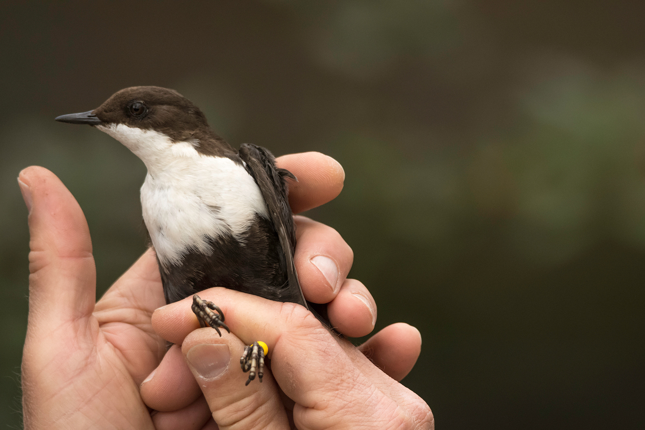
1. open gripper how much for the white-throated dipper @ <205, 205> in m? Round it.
0.06
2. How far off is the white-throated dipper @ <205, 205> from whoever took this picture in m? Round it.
0.21
